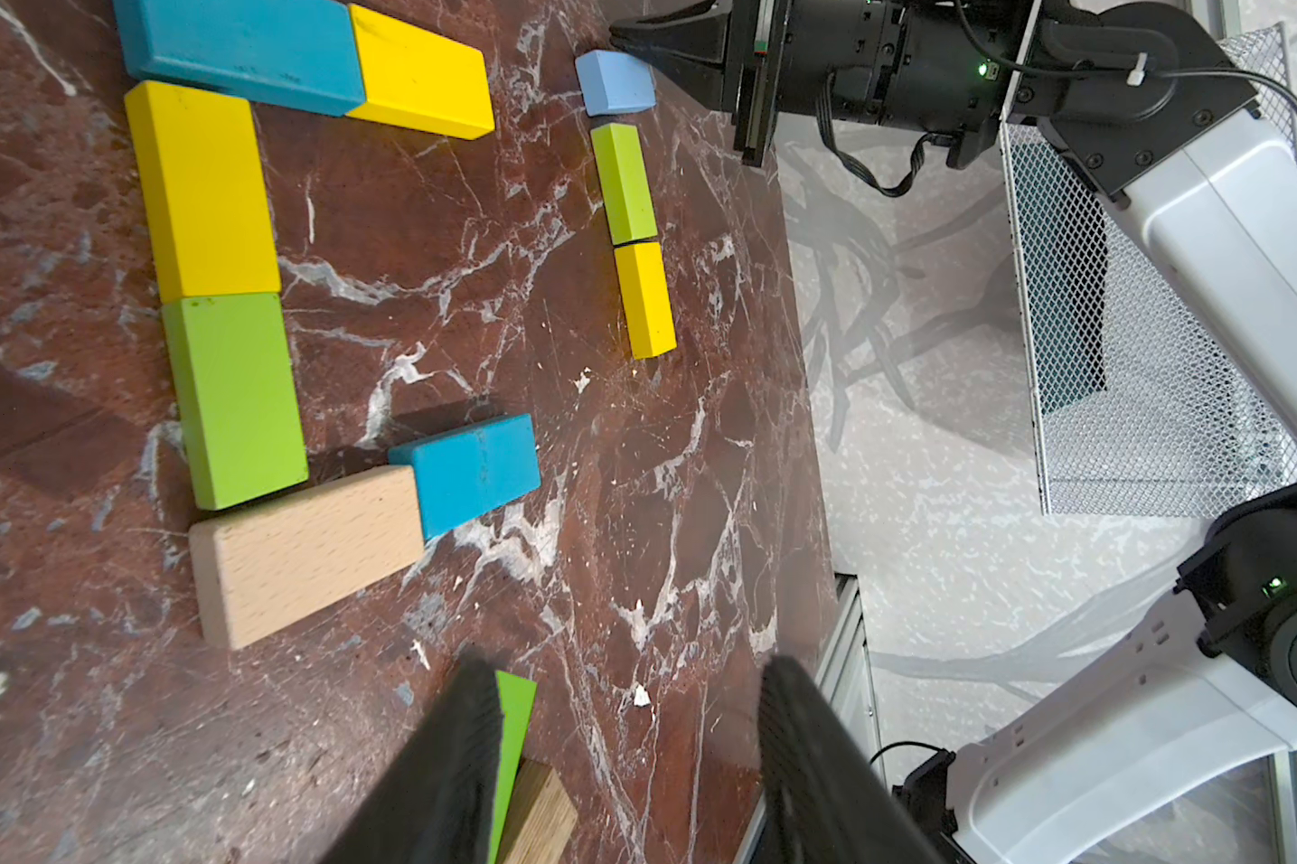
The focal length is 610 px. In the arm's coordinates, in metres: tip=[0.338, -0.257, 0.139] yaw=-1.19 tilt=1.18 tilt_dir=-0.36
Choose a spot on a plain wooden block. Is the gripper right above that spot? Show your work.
Plain wooden block: pixel (294, 553)
Where the gripper would land: (249, 633)
Error right in the picture ≈ 0.008 m
Error up in the picture ≈ 0.017 m
Picture right, in the arm's axes = (cos(yaw), sin(yaw)) = (cos(-1.19), sin(-1.19)) = (0.372, -0.928)
Picture up, in the arm's axes = (-sin(yaw), cos(yaw)) = (0.928, 0.372)
Move = error right × picture right + error up × picture up = 0.008 × (0.372, -0.928) + 0.017 × (0.928, 0.372) = (0.019, -0.001) m
New position = tip + move = (0.338, -0.257) + (0.019, -0.001) = (0.357, -0.258) m
Distance to move = √(0.019² + (-0.001)²) = 0.019 m
Lined up (within 0.02 m)? 0.019 < 0.02, so yes
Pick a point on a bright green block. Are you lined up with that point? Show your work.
Bright green block: pixel (517, 689)
Where the gripper would land: (249, 633)
Error right in the picture ≈ 0.101 m
Error up in the picture ≈ -0.030 m
Picture right, in the arm's axes = (cos(yaw), sin(yaw)) = (cos(-1.19), sin(-1.19)) = (0.372, -0.928)
Picture up, in the arm's axes = (-sin(yaw), cos(yaw)) = (0.928, 0.372)
Move = error right × picture right + error up × picture up = 0.101 × (0.372, -0.928) + (-0.030) × (0.928, 0.372) = (0.010, -0.105) m
New position = tip + move = (0.338, -0.257) + (0.010, -0.105) = (0.348, -0.362) m
Distance to move = √(0.010² + (-0.105)²) = 0.105 m
Lined up (within 0.02 m)? 0.105 ≥ 0.02, so no
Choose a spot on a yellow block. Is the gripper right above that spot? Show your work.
Yellow block: pixel (192, 127)
Where the gripper would land: (249, 633)
Error right in the picture ≈ -0.035 m
Error up in the picture ≈ 0.115 m
Picture right, in the arm's axes = (cos(yaw), sin(yaw)) = (cos(-1.19), sin(-1.19)) = (0.372, -0.928)
Picture up, in the arm's axes = (-sin(yaw), cos(yaw)) = (0.928, 0.372)
Move = error right × picture right + error up × picture up = -0.035 × (0.372, -0.928) + 0.115 × (0.928, 0.372) = (0.094, 0.075) m
New position = tip + move = (0.338, -0.257) + (0.094, 0.075) = (0.432, -0.182) m
Distance to move = √(0.094² + 0.075²) = 0.120 m
Lined up (within 0.02 m)? 0.120 ≥ 0.02, so no
